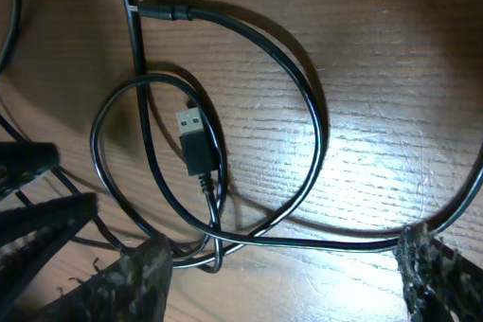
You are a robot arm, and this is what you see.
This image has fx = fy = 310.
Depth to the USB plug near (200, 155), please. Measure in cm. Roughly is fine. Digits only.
16
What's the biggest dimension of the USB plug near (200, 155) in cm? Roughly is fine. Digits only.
3
